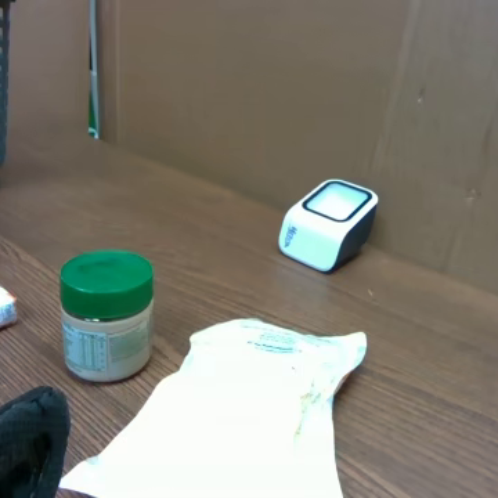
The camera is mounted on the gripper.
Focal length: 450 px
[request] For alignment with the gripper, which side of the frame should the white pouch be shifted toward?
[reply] Right.
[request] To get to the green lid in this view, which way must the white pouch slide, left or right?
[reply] Left.
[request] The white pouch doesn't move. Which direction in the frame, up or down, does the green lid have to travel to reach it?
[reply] Down.
